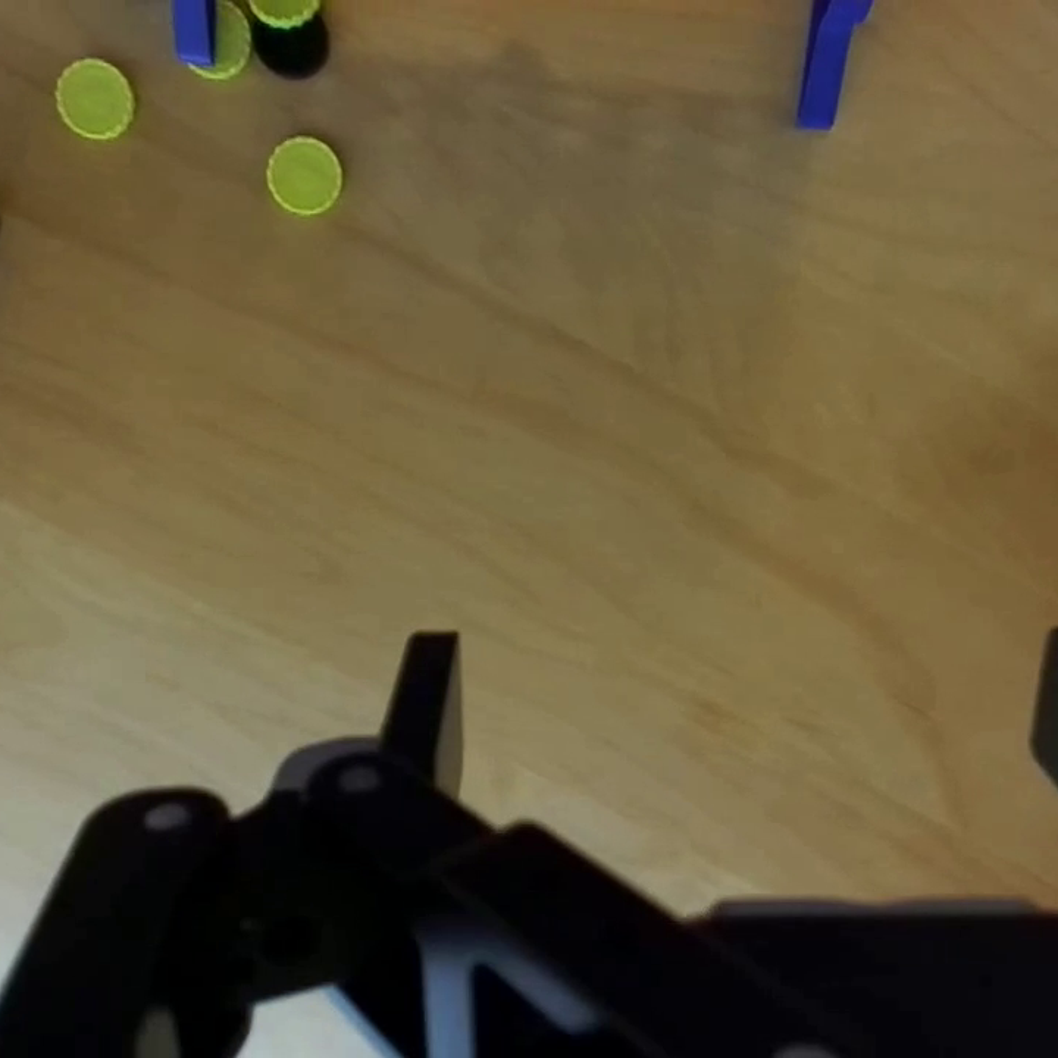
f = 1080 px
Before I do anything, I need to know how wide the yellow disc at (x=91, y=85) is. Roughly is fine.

Around 3 cm across.

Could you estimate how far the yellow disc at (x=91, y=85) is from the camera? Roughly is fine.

46 cm from the camera.

